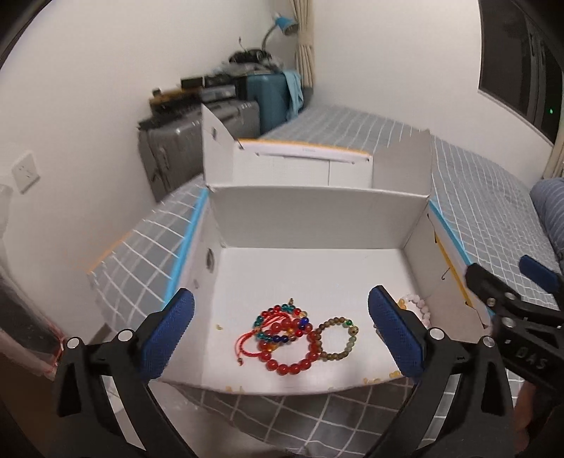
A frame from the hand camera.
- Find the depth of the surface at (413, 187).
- 12.7 inches.
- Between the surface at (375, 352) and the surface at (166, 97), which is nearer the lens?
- The surface at (375, 352).
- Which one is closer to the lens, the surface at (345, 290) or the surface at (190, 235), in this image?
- The surface at (190, 235).
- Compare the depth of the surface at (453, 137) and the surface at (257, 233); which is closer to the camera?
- The surface at (257, 233).
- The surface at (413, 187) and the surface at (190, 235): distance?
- 13.9 inches.
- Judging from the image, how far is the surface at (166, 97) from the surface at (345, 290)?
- 30.4 inches.
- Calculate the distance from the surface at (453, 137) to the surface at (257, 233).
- 48.9 inches.
